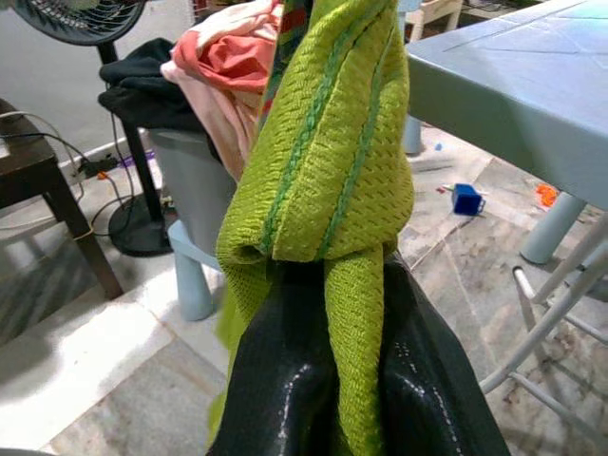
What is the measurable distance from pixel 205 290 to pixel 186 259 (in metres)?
0.120

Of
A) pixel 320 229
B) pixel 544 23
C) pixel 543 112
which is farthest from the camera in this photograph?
pixel 544 23

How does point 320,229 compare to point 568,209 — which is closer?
point 320,229

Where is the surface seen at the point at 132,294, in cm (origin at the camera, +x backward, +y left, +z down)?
(-104.2, 46.5, 19.8)

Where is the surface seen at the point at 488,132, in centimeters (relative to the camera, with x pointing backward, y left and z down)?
(-27.9, -13.3, -6.5)

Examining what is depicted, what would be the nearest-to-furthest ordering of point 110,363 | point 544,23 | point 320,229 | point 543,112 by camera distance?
point 320,229 < point 543,112 < point 544,23 < point 110,363

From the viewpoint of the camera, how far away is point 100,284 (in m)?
1.068

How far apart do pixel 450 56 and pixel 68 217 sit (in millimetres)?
841

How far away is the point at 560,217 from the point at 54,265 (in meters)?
1.418

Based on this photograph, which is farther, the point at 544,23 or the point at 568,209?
the point at 568,209

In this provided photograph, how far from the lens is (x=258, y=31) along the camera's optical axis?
52.6cm

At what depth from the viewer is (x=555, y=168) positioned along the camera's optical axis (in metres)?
0.254

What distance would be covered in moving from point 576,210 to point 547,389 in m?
0.461

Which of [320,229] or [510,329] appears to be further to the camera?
[510,329]

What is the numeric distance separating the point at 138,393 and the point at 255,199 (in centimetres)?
95.5

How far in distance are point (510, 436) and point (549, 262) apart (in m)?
0.544

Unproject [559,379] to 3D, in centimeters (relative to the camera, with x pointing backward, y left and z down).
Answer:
(-90.2, -59.4, 36.9)

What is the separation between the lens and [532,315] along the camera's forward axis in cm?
101.3

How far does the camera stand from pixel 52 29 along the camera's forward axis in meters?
0.761

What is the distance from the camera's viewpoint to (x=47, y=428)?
31.75 inches

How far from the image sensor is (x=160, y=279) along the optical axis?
3.544 feet

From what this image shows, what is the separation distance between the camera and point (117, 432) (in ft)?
2.631

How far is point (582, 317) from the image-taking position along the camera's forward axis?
3.321 feet
